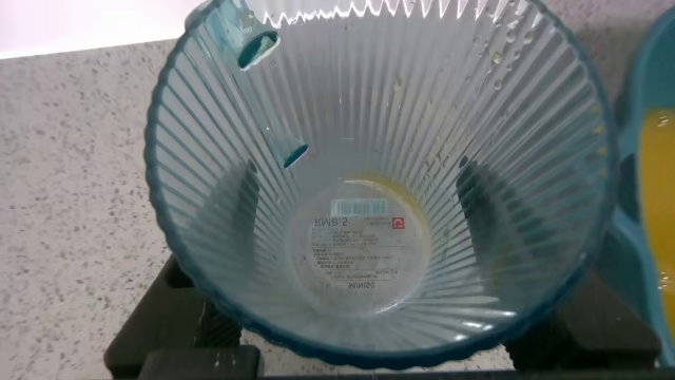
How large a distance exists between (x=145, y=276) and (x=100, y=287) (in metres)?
0.033

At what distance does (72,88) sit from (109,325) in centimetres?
19.7

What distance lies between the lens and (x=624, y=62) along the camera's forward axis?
0.236 metres

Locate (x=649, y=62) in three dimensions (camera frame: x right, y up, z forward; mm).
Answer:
(139, 55, 148)

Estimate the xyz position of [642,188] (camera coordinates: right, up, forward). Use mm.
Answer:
(193, 0, 209)

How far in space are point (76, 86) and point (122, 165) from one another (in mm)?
91

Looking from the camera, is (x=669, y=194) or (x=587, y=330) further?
(x=669, y=194)

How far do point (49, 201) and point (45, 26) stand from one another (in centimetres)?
14.4

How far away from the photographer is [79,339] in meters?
0.227

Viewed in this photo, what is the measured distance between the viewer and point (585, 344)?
0.065m

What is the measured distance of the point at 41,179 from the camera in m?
0.263

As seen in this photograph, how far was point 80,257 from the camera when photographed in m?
0.242

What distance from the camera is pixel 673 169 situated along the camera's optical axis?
21.0 cm

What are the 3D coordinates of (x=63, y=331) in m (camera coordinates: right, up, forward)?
(-0.182, -0.097, 0.230)

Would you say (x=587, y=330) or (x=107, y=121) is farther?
(x=107, y=121)

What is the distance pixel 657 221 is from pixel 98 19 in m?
0.420

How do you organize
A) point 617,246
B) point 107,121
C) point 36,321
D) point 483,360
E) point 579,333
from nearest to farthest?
point 579,333 < point 617,246 < point 483,360 < point 36,321 < point 107,121

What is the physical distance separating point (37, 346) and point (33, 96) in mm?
200

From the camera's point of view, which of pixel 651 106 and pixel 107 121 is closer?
pixel 651 106

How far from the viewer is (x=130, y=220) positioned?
0.246 m

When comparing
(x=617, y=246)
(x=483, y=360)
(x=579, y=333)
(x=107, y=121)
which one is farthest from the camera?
(x=107, y=121)

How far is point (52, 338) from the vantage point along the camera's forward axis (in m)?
0.229

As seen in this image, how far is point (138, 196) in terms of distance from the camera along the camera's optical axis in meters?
0.250
